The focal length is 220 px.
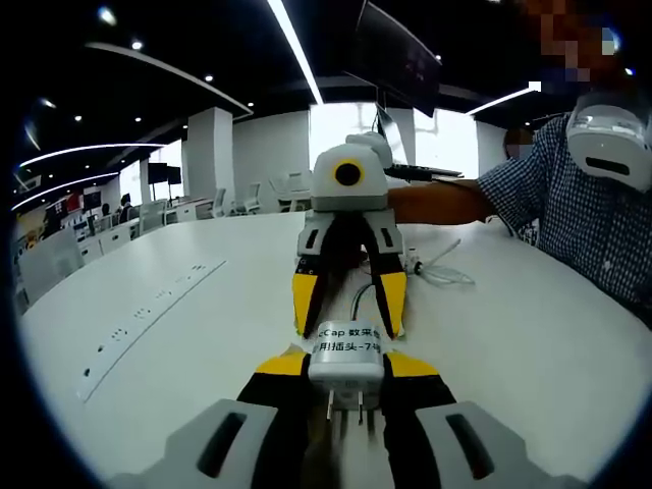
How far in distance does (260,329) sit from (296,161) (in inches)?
191.90

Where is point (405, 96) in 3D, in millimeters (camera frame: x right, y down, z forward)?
(280, -648, 702)

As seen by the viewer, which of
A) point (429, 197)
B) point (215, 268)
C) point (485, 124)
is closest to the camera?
point (215, 268)

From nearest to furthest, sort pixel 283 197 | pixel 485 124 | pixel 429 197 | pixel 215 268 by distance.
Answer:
pixel 215 268, pixel 429 197, pixel 283 197, pixel 485 124

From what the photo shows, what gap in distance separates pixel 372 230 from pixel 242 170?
5.309 meters

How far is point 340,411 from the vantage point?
91 millimetres

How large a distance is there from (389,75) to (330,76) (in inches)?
136.20

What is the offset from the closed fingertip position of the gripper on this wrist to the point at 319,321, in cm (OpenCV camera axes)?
(-1.4, 0.9, 5.0)

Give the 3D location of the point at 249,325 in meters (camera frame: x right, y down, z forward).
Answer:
(-0.079, 0.065, 0.168)

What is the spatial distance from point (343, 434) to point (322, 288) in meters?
0.126

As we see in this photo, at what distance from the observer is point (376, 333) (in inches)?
4.11

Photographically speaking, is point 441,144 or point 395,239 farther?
point 441,144

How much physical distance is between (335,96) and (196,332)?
16.572 feet

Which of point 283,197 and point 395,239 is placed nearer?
point 395,239

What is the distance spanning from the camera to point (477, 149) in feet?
13.096

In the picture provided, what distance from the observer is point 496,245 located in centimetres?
33.3

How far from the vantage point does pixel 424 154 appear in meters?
4.248

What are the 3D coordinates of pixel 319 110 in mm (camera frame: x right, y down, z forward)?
(-456, -3180, 4129)

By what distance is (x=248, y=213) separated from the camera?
416.4 centimetres

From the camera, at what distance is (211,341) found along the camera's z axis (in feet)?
0.471

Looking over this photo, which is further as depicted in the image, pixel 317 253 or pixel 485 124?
pixel 485 124

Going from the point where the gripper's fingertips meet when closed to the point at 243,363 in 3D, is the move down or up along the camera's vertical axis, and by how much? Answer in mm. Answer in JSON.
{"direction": "down", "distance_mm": 30}

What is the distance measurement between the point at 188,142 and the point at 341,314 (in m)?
4.777

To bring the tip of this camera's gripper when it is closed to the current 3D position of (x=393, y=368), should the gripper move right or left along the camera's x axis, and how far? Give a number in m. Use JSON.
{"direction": "right", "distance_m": 0.027}

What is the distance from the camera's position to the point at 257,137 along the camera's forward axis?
4.308 m

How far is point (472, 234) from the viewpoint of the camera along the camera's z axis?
397 millimetres

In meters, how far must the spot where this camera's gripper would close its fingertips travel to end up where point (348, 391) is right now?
0.045
